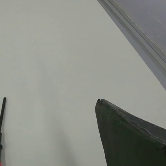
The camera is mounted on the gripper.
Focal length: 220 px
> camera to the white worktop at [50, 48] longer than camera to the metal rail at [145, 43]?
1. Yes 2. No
2.
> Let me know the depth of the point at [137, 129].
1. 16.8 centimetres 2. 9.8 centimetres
2.
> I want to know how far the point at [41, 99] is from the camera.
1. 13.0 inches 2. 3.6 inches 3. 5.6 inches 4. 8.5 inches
1.
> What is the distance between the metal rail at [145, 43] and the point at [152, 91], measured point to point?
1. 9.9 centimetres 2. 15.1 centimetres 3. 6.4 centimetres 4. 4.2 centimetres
2.
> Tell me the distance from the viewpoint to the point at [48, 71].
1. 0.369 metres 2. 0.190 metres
1.
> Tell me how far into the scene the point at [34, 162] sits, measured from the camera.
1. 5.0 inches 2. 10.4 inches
2.
